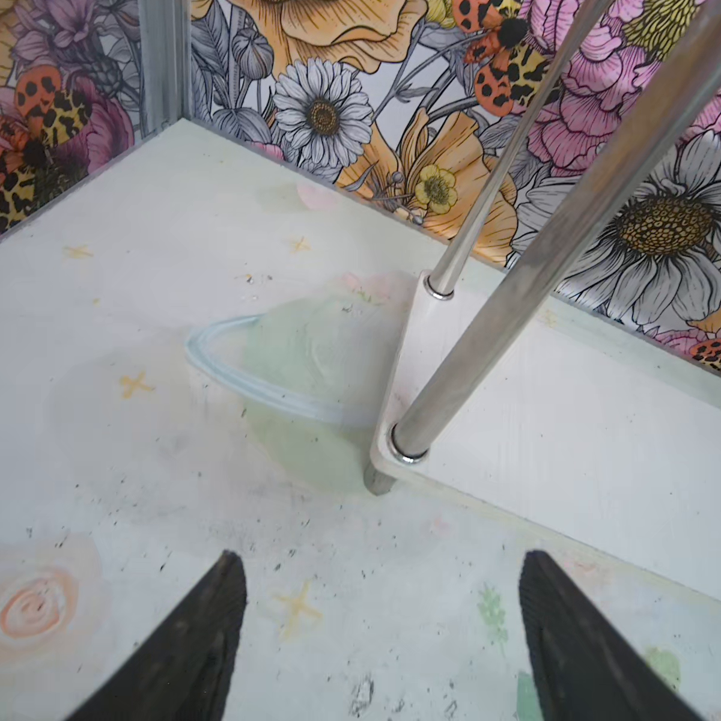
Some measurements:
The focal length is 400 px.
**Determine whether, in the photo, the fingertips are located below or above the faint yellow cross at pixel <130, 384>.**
Below

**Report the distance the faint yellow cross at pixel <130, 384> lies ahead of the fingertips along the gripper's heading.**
195 millimeters

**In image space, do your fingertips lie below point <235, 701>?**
No

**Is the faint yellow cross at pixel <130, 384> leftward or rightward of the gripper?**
Left

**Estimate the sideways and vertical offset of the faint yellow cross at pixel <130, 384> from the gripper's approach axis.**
Left 184 millimeters; down 68 millimeters

